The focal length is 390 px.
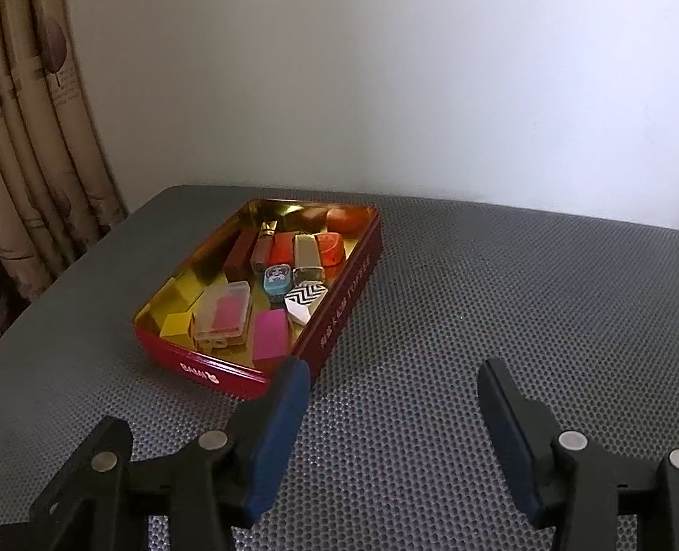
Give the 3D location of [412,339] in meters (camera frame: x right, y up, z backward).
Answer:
(0.067, -0.060, -0.357)

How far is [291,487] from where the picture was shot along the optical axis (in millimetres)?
262

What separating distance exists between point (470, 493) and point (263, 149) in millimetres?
560

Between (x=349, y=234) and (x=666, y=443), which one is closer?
(x=666, y=443)

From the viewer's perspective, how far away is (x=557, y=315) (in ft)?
1.119

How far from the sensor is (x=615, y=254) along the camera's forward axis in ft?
1.274

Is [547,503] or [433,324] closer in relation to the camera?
[547,503]

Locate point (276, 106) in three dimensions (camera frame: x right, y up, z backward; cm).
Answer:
(-10.1, 25.4, -54.8)

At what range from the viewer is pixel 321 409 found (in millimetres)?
316

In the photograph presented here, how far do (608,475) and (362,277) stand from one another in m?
0.354

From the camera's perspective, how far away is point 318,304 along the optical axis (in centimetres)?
35.8

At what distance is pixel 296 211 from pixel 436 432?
0.314 metres

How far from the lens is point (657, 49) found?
29.1cm

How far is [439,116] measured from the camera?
0.471 meters

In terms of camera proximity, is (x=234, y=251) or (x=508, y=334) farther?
(x=234, y=251)

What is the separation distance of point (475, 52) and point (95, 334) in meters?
0.584

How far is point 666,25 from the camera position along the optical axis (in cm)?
26.6
